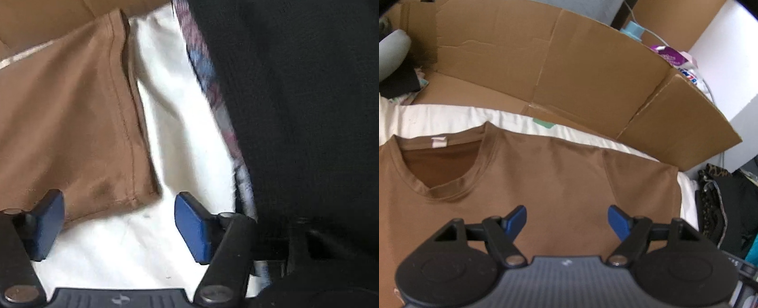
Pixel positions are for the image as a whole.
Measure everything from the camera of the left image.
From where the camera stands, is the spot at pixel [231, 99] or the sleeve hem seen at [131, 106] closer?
Between the spot at pixel [231, 99] and the sleeve hem seen at [131, 106], the one that comes first in depth is the spot at pixel [231, 99].
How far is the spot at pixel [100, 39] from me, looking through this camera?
The distance from the camera to the spot at pixel [100, 39] comes out to 29.0 cm.
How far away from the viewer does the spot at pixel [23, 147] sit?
Looking through the camera, the spot at pixel [23, 147] is about 25.7 cm away.
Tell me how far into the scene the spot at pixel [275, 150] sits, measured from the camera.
From the viewpoint of this photo, the spot at pixel [275, 150] is 13.4 cm away.
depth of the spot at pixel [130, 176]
The z-distance from the camera to the spot at pixel [130, 176] is 22.4 cm.
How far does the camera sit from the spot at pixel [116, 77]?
The spot at pixel [116, 77] is at a depth of 26.4 cm.
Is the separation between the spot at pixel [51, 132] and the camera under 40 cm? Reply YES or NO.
YES
